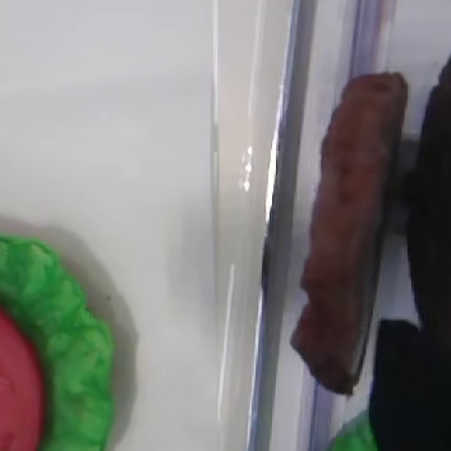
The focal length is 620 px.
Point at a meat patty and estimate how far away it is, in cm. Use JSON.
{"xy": [364, 132], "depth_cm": 14.8}
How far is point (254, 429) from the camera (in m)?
0.245
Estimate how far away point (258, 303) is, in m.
0.238
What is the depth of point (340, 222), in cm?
14.3
